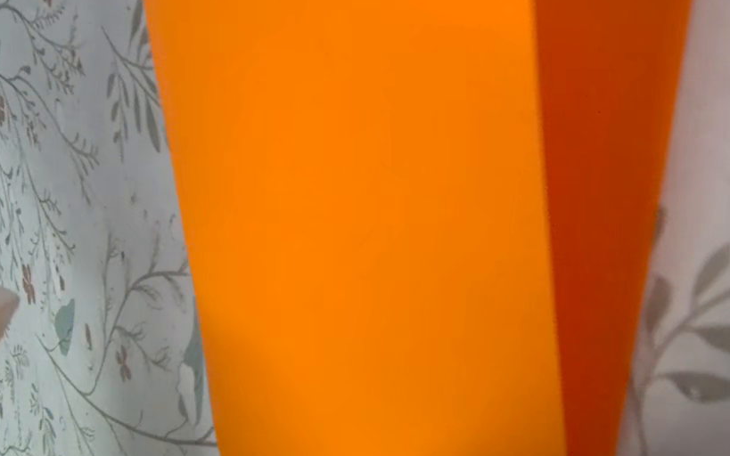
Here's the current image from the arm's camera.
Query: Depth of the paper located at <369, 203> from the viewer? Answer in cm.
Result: approximately 9.9 cm
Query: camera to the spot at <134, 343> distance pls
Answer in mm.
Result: approximately 197 mm
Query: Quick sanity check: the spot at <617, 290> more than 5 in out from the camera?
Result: no
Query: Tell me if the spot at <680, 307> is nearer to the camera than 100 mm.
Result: yes
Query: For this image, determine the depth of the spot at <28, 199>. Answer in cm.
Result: approximately 27.3 cm
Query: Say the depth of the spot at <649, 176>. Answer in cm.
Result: approximately 6.7 cm
